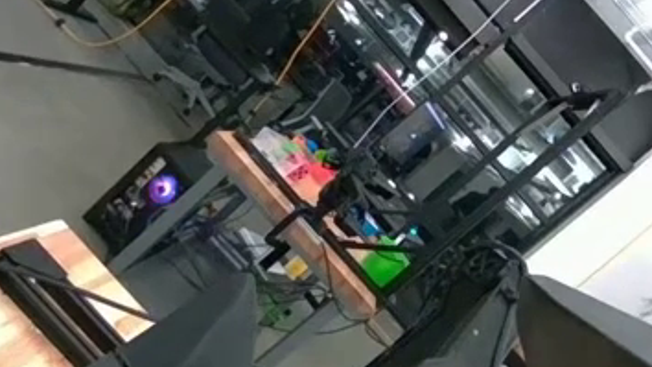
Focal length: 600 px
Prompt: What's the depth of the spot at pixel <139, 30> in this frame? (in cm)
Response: Roughly 482.0 cm.

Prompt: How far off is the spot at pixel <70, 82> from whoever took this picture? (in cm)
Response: Roughly 359.5 cm.

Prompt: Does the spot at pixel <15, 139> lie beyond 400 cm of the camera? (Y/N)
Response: N.

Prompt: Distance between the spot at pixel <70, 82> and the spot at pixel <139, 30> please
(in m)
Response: Roughly 1.371 m.

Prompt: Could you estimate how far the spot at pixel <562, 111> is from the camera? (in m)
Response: Roughly 2.460 m.

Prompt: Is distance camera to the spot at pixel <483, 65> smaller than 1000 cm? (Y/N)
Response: Y.

